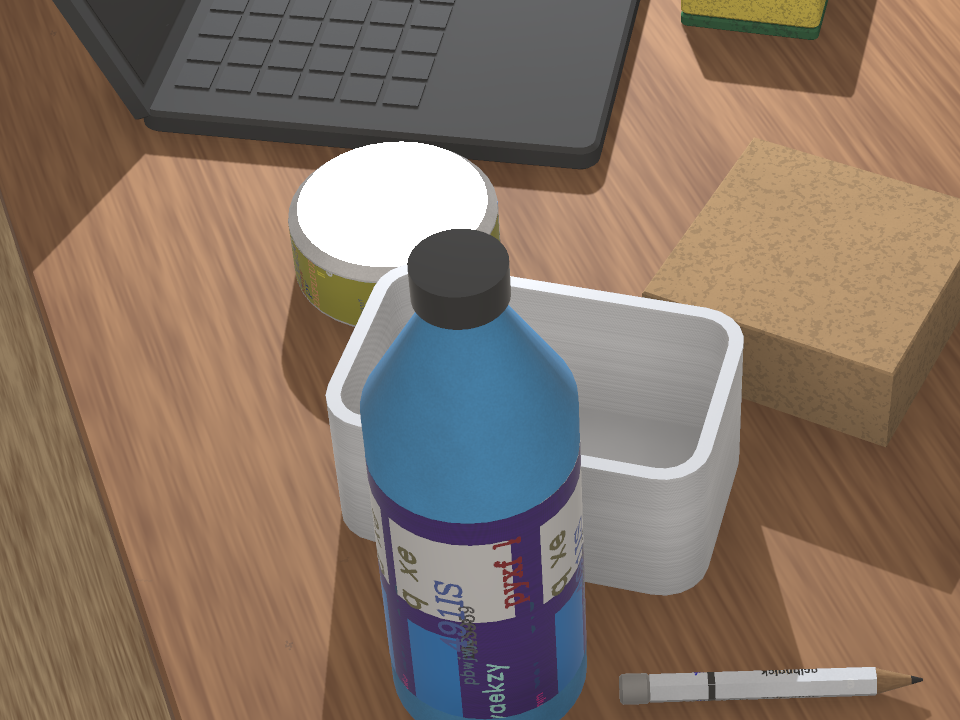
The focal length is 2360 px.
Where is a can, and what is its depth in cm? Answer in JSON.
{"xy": [379, 217], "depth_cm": 94.5}
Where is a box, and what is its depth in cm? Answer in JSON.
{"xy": [824, 284], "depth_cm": 89.8}
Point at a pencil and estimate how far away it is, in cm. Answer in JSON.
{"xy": [759, 684], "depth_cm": 80.2}
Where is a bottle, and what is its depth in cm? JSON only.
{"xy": [476, 496], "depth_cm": 71.3}
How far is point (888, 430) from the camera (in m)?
0.883
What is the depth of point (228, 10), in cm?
108.7
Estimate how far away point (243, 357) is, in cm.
94.2
